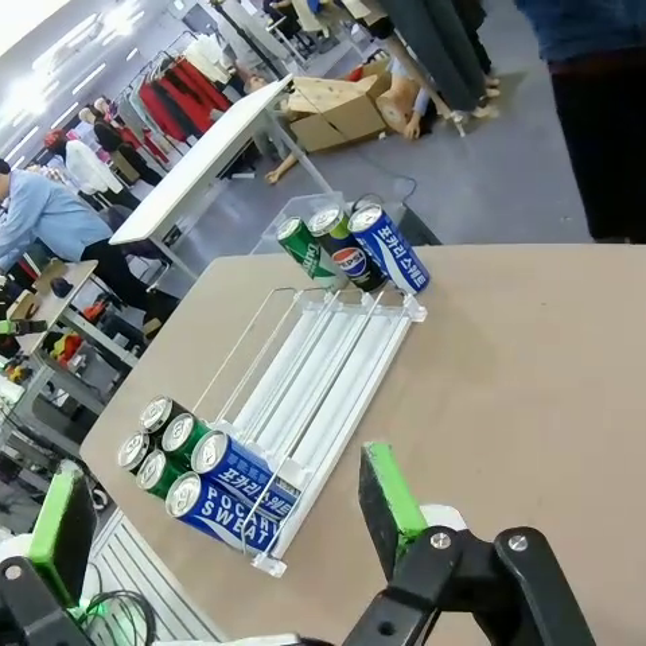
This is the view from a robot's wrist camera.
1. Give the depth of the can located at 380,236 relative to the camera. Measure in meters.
0.598
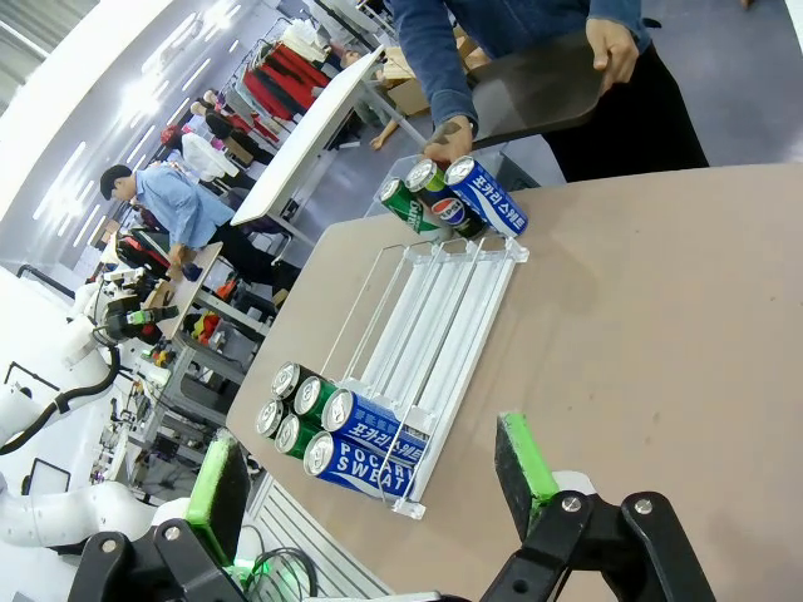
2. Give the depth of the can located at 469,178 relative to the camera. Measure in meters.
0.579
